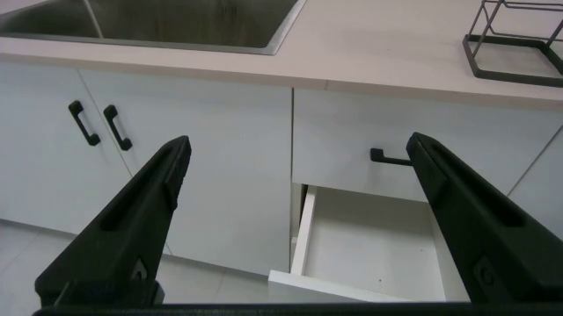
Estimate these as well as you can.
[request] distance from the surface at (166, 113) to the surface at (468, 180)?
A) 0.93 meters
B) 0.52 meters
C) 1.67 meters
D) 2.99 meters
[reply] B
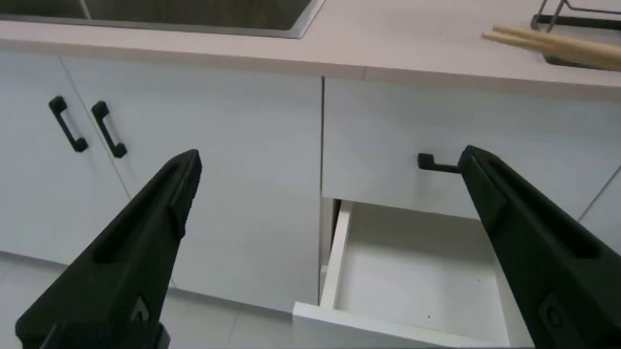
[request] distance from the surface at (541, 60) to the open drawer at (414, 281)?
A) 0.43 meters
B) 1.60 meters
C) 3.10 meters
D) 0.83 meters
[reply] A
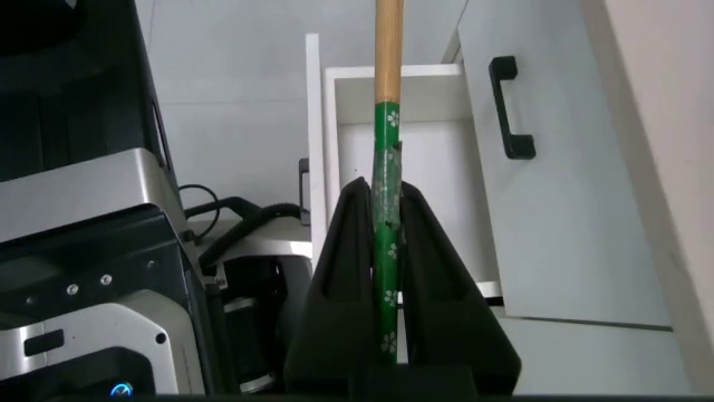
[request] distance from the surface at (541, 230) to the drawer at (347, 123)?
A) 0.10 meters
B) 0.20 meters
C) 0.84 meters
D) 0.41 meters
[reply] D
